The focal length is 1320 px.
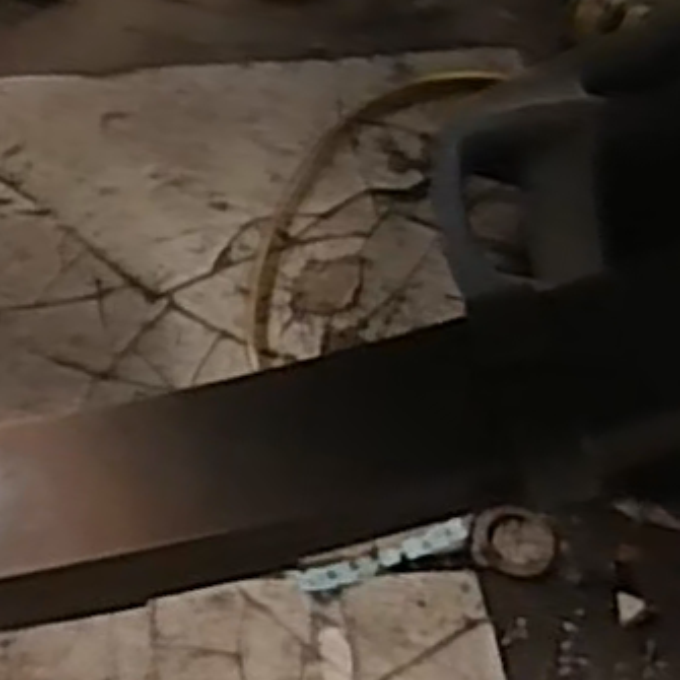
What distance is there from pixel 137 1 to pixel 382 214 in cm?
26.4

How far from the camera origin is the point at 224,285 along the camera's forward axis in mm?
816

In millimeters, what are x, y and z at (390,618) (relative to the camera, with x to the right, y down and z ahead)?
(25, 145, 710)

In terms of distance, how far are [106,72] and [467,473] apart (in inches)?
21.71

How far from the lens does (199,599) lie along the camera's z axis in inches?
27.61

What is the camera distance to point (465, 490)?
18.17 inches

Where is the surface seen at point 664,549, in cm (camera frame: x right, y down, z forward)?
(17.7, 11.4, 75.6)

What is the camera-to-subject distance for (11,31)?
93.9 cm

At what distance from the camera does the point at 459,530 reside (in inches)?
28.76

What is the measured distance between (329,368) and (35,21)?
22.43 inches

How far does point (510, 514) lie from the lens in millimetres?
749

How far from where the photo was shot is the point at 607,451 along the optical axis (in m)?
0.45

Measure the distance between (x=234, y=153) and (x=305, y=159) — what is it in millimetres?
48

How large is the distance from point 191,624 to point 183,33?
1.455ft

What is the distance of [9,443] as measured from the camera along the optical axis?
1.531 feet

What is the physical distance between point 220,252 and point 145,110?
5.34 inches

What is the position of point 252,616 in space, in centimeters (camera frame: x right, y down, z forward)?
(-4.6, 14.3, 69.7)

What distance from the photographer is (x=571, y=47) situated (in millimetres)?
853
